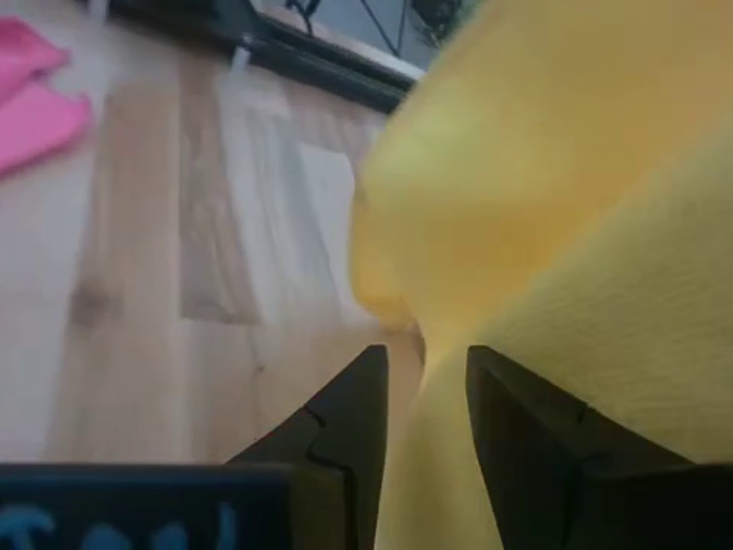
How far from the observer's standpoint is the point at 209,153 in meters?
0.322

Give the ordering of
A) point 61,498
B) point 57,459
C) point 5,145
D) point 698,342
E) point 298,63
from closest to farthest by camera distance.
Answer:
point 61,498 → point 698,342 → point 57,459 → point 5,145 → point 298,63

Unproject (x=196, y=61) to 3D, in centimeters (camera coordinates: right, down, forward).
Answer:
(-13.4, -16.8, 39.6)

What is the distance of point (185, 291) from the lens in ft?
0.784

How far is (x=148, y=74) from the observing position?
351mm

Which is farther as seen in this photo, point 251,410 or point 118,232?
point 118,232

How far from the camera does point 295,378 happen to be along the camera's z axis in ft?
0.773

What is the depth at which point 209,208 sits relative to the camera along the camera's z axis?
11.30 inches

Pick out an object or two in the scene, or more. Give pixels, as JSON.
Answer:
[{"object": "yellow towel", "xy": [417, 329]}]

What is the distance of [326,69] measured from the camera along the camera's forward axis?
468mm

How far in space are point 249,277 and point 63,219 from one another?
0.090m

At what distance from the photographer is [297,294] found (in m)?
0.274

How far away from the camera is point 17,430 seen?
0.167 meters

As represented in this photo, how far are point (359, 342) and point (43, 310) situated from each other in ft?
0.478

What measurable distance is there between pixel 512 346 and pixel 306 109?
0.377 metres

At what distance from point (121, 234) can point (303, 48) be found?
0.985 feet

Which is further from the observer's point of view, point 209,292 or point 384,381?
point 209,292

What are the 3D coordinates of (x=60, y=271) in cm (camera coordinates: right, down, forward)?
(-13.1, -0.2, 21.5)
